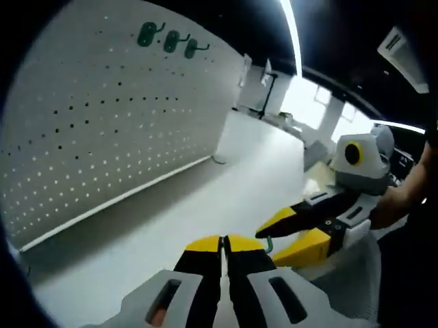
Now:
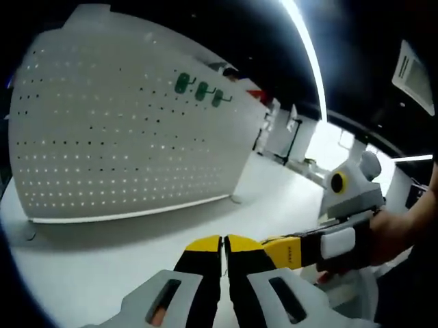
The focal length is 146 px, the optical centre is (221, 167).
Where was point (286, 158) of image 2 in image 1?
[262, 112]
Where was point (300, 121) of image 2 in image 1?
[275, 76]
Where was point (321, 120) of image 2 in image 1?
[296, 75]
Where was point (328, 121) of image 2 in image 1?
[303, 76]
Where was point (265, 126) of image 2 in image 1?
[238, 81]
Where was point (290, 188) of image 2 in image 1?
[271, 144]
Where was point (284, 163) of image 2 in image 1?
[260, 117]
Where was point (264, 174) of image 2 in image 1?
[242, 129]
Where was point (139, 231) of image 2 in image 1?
[123, 220]
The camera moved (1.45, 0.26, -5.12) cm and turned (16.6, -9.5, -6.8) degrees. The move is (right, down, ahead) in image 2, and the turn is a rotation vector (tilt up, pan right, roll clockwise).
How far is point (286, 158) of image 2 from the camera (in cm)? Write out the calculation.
Same point in image 1: (262, 112)
Lens distortion: too large to triangulate
Estimated depth ≈ 203.6 cm
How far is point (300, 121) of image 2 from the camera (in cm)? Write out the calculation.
Same point in image 1: (275, 76)
Lens distortion: too large to triangulate
Estimated depth ≈ 190.6 cm
